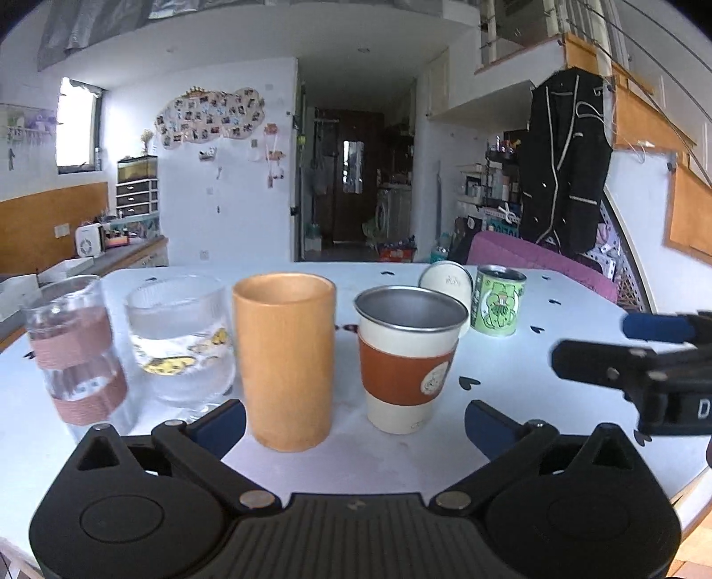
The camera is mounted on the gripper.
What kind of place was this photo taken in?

It was taken inside a home with white walls and a staircase.

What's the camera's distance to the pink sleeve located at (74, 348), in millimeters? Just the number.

166

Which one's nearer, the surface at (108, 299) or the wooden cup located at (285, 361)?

wooden cup located at (285, 361)

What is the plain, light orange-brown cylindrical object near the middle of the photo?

a wooden-looking cup

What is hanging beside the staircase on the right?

a black jacket

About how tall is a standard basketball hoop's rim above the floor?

about 3 metres (10 feet)

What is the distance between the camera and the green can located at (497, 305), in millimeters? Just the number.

403

